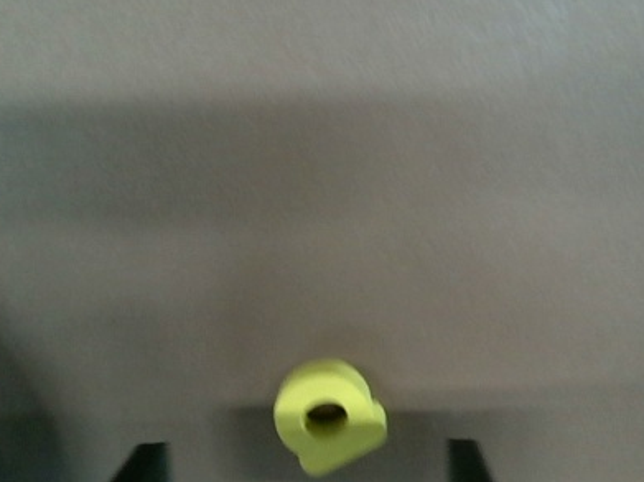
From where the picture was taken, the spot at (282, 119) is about 15 cm away.
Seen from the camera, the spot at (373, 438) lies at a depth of 16 cm.
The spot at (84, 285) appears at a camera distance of 16 cm.
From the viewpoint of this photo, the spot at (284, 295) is 16 cm away.
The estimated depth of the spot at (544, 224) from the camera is 15 cm.
